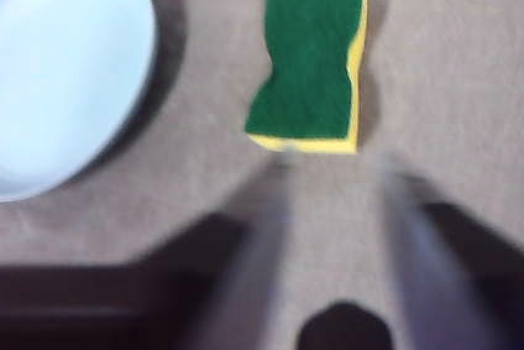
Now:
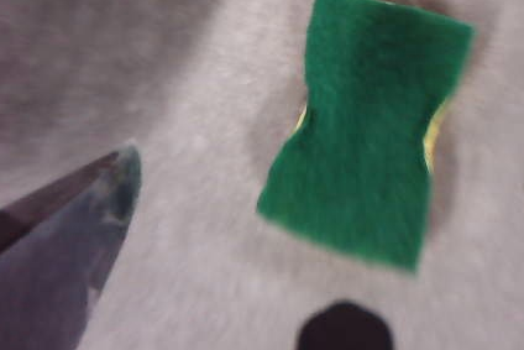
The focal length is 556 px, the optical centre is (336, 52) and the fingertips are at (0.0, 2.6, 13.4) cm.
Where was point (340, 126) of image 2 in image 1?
[289, 67]
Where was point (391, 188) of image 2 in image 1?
[325, 93]
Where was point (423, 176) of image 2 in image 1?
[345, 82]
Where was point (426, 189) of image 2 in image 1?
[349, 90]
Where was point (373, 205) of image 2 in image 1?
[315, 105]
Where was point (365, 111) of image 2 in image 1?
[303, 54]
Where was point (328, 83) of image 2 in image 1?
[279, 44]
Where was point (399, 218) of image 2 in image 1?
[332, 108]
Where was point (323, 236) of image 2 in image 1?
[286, 130]
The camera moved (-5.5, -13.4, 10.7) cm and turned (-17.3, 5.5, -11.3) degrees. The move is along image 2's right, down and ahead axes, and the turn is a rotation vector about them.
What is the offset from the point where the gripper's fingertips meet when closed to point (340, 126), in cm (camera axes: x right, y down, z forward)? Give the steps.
Match in image 1: (289, 67)
Lens distortion: small
With the camera's turn undone = (289, 67) rotated by (17.3, -5.5, 11.3) degrees = (247, -121)
Shift in y = -121 - 126 = -247 px
Pixels from centre = -121 - 52 = -173 px
Depth = (focal length · move down - pixels from centre · move ahead) / shift = (556 · (-13.4) - (-173) · 10.7) / (-247) = (-7450.4 - (-1851.1)) / (-247) = -5599.3 / (-247) = 22.7 cm
Right of the camera = (x - centre x) · depth / focal length = (340 - 336) · 22.7 / 556 = 0.2 cm
Down from the camera = (y - centre y) · depth / focal length = (126 - 52) · 22.7 / 556 = 3.0 cm
Offset = (right, down, depth) - fingertips = (0.2, 3.0, 22.7) - (0.0, 2.6, 13.4) = (0.2, 0.4, 9.3) cm
Between the fingers? no
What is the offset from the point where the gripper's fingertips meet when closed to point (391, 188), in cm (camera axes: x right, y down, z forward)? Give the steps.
Match in image 1: (325, 93)
Lens distortion: small
With the camera's turn undone = (325, 93) rotated by (17.3, -5.5, 11.3) degrees = (279, -85)
Shift in y = -85 - 188 = -273 px
Pixels from centre = -85 - 52 = -137 px
Depth = (focal length · move down - pixels from centre · move ahead) / shift = (556 · (-13.4) - (-137) · 10.7) / (-273) = (-7450.4 - (-1465.9)) / (-273) = -5984.5 / (-273) = 21.9 cm
Right of the camera = (x - centre x) · depth / focal length = (391 - 336) · 21.9 / 556 = 2.2 cm
Down from the camera = (y - centre y) · depth / focal length = (188 - 52) · 21.9 / 556 = 5.4 cm
Offset = (right, down, depth) - fingertips = (2.2, 5.4, 21.9) - (0.0, 2.6, 13.4) = (2.2, 2.8, 8.5) cm
Between the fingers? no
